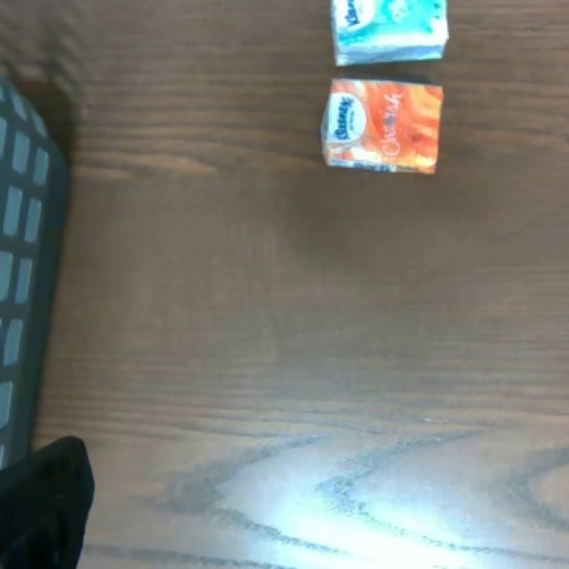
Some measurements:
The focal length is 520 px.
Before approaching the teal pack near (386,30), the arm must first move 3.5 centimeters to the right and 7.5 centimeters up.
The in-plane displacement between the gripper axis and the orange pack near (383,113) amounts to 3.2 centimeters to the right and 2.7 centimeters up.
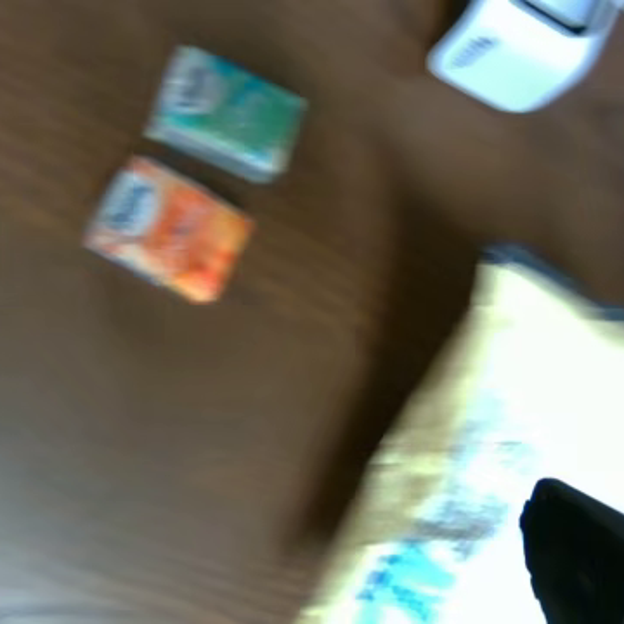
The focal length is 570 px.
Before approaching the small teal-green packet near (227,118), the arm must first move 1.1 centimeters to the left and 3.2 centimeters up.
